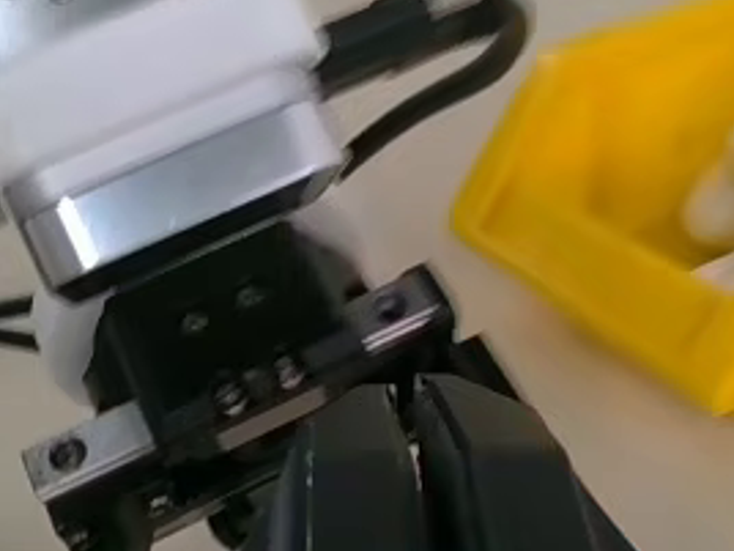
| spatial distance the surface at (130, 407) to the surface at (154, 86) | 2.0 inches. |
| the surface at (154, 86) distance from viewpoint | 6.1 inches. |
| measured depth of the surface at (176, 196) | 6.2 inches. |
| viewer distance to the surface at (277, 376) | 6.5 inches. |
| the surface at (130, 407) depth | 6.7 inches. |
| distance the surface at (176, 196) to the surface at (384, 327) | 1.5 inches. |
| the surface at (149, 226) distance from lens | 6.2 inches. |
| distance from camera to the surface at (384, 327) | 6.6 inches. |
